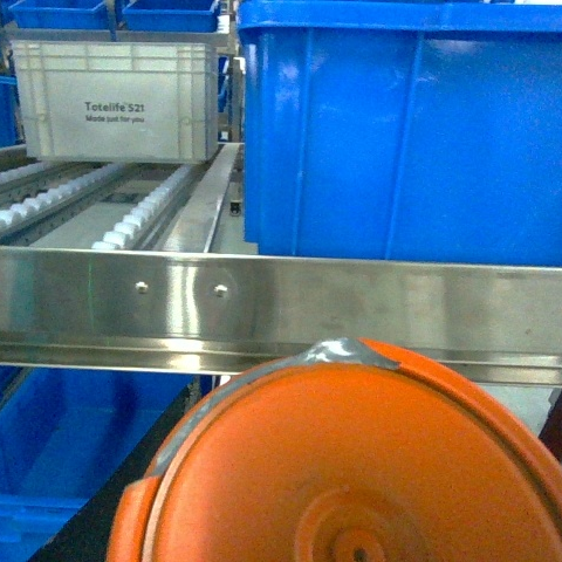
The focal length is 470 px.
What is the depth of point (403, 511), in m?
0.093
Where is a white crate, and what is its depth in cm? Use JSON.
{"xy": [111, 102], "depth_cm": 92.5}
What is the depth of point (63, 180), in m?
0.943
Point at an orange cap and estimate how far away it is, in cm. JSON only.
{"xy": [324, 461], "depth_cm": 10.0}
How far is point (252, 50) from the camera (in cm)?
30.8
